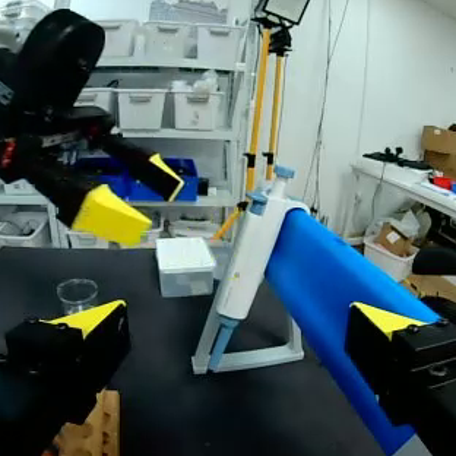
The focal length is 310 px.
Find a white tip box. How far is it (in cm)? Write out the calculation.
Position in the image: (183, 257)
Edge pixels: (158, 268), (214, 268)
Size in the image = 214 - 158 = 56 px
Physical size: about 10.2 cm
Distance = focal length * physical size / size in the image = 310 * 10.2 / 56 = 56.5 cm
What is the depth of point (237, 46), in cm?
167.9
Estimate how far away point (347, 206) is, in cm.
278.6
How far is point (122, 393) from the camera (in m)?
0.324
